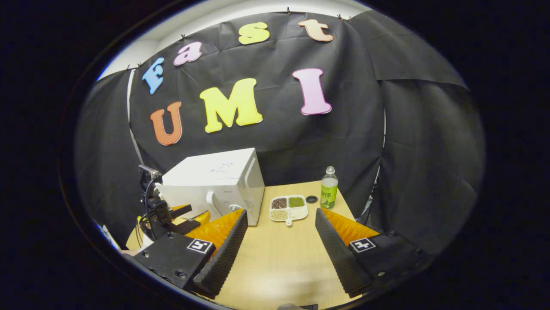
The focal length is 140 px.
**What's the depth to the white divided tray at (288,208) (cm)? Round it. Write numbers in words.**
Fifty-five centimetres

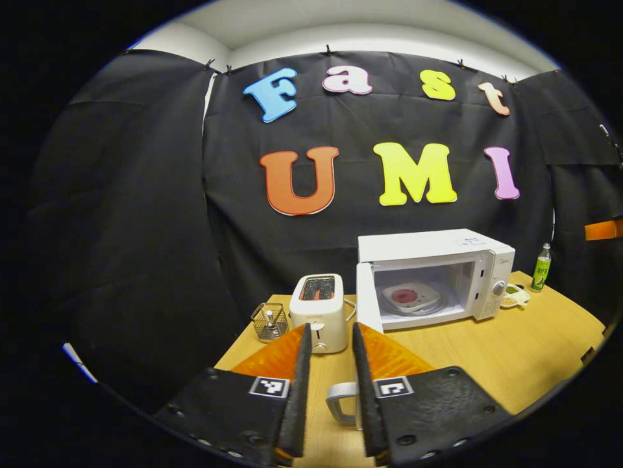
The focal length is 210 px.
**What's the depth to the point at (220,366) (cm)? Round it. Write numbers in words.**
Thirty-six centimetres

